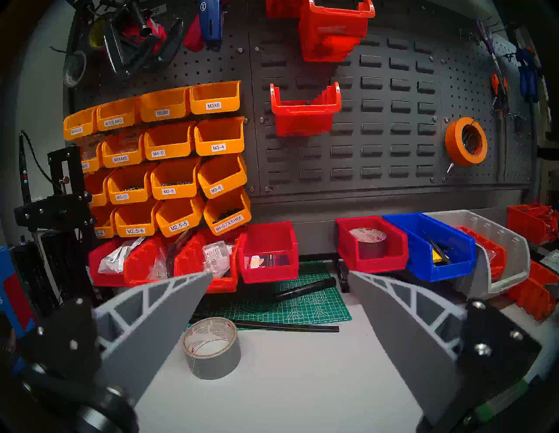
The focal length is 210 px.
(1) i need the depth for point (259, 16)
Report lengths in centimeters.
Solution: 38.8 cm
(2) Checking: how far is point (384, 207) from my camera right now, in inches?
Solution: 20.4 in
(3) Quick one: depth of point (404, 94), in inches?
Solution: 17.5 in
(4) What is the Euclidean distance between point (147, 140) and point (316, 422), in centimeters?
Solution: 53.1 cm
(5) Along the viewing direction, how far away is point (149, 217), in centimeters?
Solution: 47.4 cm
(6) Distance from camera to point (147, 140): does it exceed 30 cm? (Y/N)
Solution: Y
